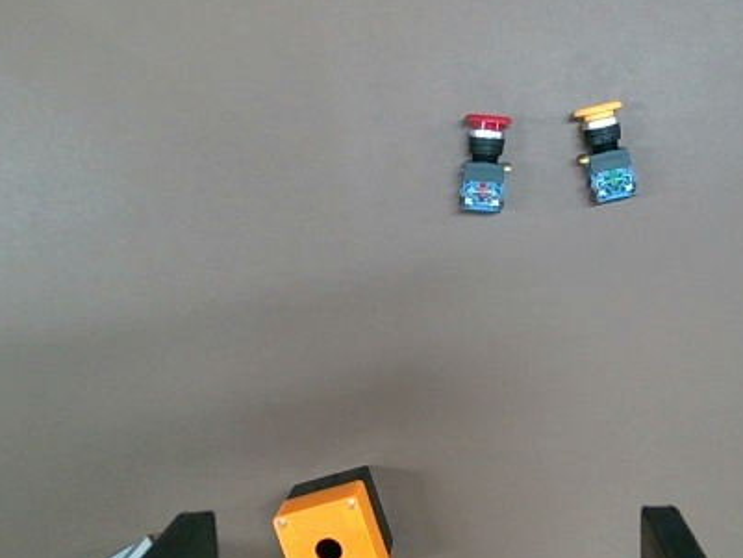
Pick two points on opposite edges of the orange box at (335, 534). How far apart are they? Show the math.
True size: about 8.4 cm
Edge pixels: (283, 552), (384, 519)
Apparent size = sqrt((384 - 283)^2 + (552 - 519)^2) = 106 px
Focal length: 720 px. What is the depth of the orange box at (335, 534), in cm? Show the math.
Distance from the camera = focal length * true size / apparent size = 720 * 8.4 / 106 = 57.1 cm
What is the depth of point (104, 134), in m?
0.598
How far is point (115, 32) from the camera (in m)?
0.588
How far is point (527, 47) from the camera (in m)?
0.586
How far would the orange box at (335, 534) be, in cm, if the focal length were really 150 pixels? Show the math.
Distance from the camera = focal length * true size / apparent size = 150 * 8.4 / 106 = 11.9 cm
